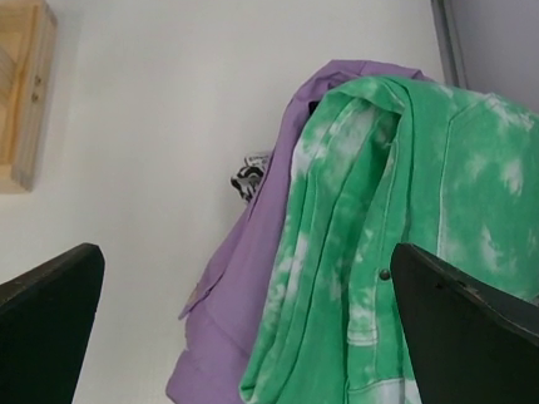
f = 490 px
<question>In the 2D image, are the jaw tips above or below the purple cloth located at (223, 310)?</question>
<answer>above</answer>
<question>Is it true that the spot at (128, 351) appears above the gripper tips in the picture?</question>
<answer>no</answer>
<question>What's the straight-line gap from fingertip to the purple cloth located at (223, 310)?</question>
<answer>roughly 23.2 cm</answer>
